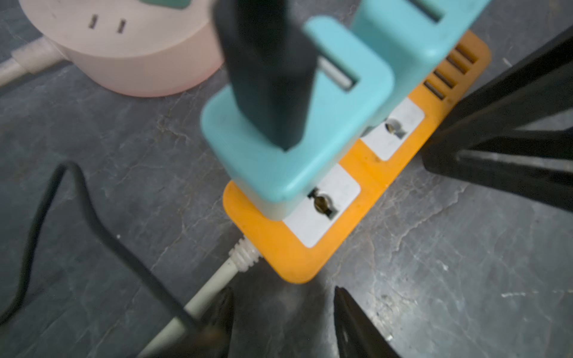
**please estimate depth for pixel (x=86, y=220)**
Approx. 10.2 centimeters

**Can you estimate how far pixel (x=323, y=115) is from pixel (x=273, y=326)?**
Approx. 9.7 centimeters

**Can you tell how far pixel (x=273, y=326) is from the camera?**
Approx. 9.9 centimeters

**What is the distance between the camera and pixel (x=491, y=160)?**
Approx. 9.0 centimeters

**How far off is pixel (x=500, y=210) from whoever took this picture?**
Approx. 12.4 centimeters

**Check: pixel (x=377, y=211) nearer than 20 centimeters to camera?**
Yes

